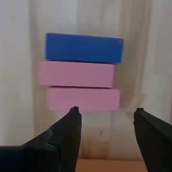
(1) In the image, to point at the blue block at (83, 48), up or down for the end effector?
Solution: Up.
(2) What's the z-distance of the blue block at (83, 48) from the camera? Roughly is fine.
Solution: Approximately 15 centimetres.
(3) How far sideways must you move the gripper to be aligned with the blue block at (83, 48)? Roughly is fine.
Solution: Left 2 centimetres.
